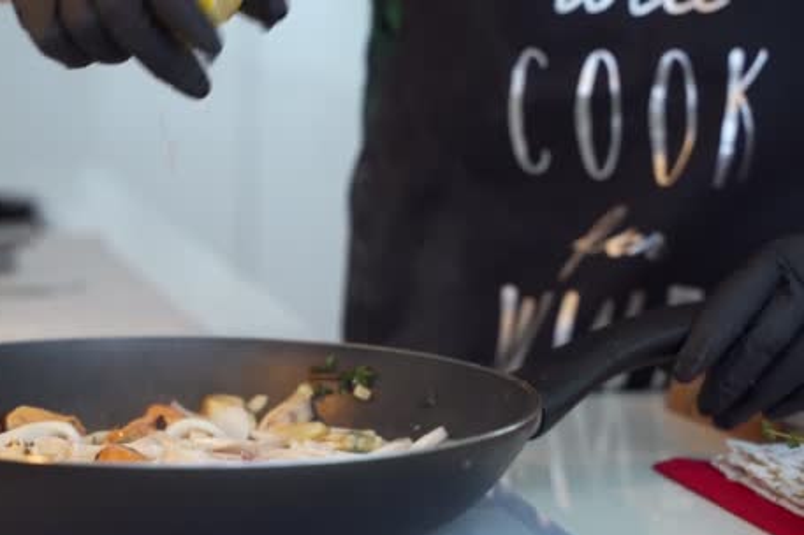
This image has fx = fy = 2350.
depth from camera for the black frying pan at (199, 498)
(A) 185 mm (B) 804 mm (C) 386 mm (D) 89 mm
B
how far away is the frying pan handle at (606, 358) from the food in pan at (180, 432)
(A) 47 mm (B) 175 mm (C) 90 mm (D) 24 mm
B
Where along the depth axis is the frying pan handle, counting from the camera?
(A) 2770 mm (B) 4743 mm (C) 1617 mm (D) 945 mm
D
